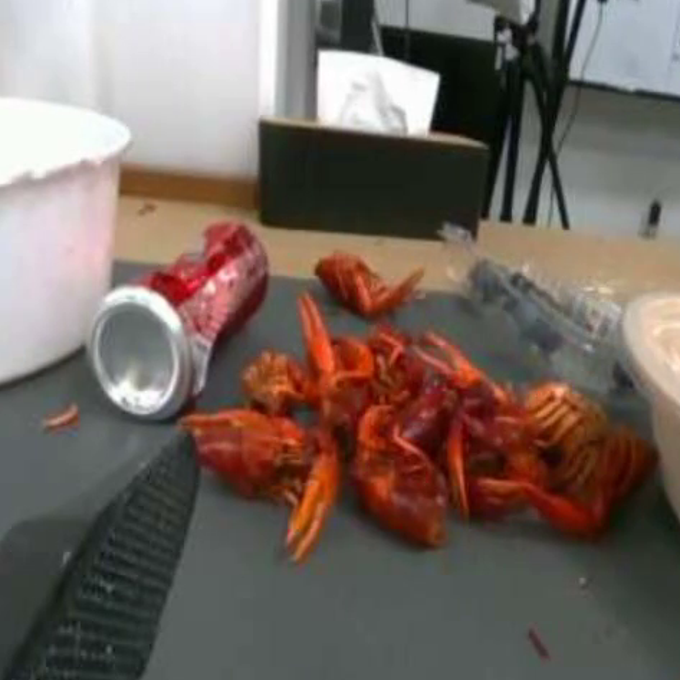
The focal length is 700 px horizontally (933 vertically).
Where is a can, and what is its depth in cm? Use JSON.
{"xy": [160, 325], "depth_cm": 35.2}
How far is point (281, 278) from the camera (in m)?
0.57
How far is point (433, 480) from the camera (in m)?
0.31
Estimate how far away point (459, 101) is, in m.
2.56
